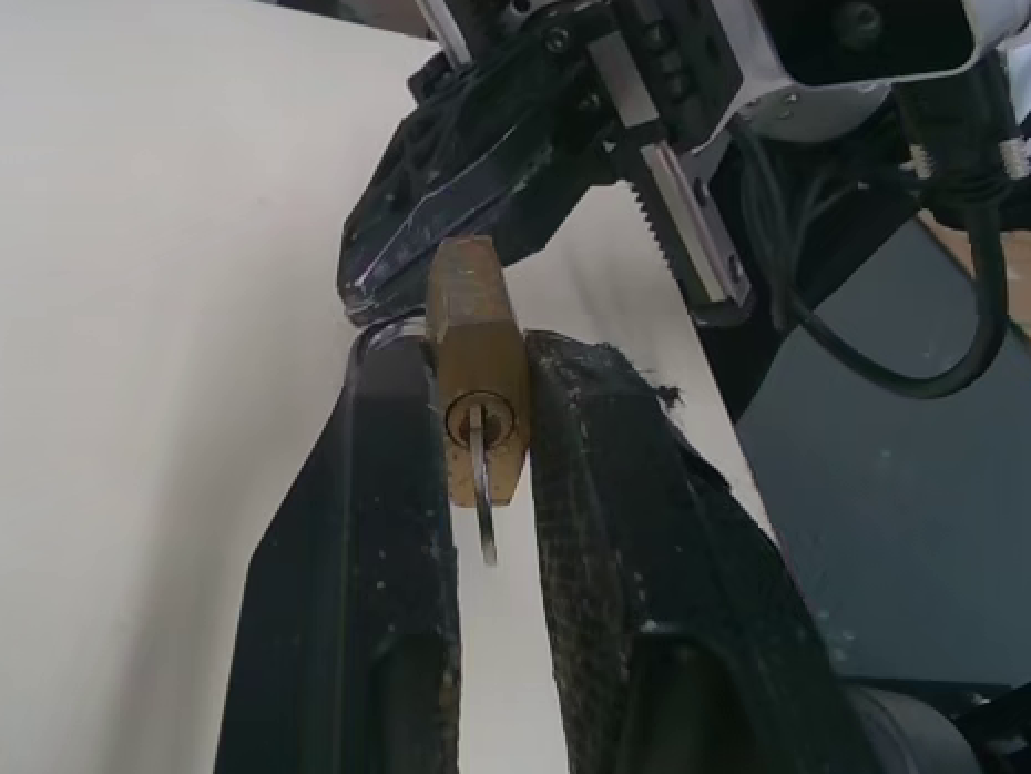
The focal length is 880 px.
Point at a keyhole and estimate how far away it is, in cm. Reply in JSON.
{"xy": [477, 411], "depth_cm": 9.7}
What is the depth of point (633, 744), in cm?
6.3
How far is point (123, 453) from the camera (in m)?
0.260
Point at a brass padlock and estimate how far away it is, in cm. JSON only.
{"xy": [471, 349], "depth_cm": 9.5}
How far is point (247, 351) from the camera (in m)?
0.309
